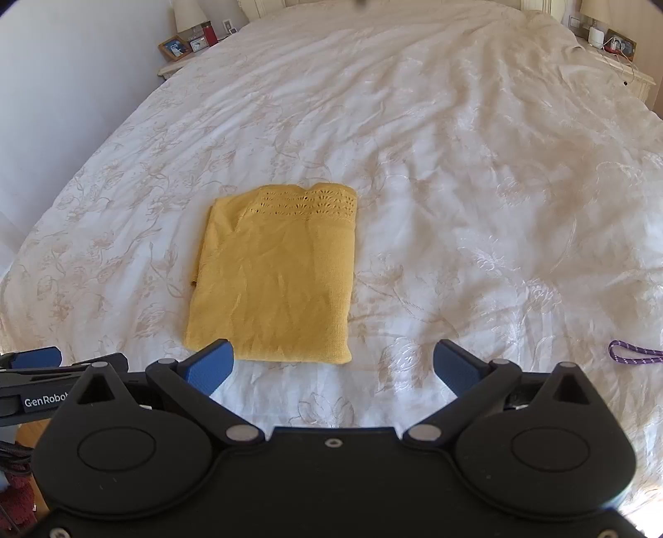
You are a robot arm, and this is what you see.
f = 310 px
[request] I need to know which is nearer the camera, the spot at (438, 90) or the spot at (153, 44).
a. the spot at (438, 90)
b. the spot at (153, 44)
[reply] a.
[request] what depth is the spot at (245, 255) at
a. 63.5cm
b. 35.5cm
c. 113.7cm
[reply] b.
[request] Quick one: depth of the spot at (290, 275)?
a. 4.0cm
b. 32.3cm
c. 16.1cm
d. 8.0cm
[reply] b.
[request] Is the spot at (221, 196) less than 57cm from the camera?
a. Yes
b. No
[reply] a.
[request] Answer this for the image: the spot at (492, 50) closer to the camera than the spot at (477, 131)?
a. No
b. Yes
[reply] a.
